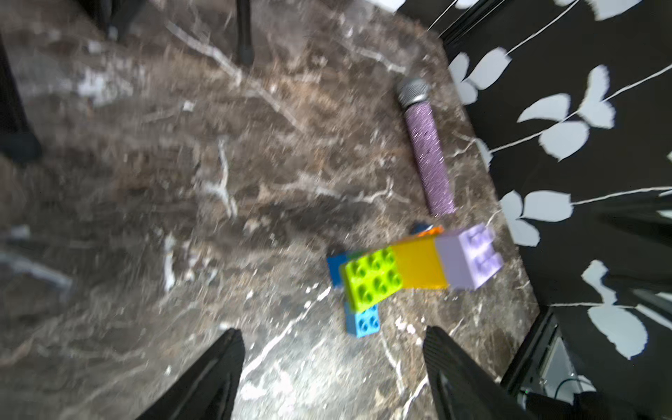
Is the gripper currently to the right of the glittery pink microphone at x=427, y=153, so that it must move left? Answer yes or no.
no
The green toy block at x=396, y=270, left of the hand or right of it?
right
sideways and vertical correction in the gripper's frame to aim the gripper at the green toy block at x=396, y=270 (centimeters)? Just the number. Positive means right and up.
[5.2, -3.8]
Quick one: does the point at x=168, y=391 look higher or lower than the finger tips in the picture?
lower
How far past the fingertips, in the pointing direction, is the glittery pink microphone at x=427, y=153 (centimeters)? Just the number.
32.6
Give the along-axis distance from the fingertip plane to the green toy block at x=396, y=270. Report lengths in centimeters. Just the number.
7.9
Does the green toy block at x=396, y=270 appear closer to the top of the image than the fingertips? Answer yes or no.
yes
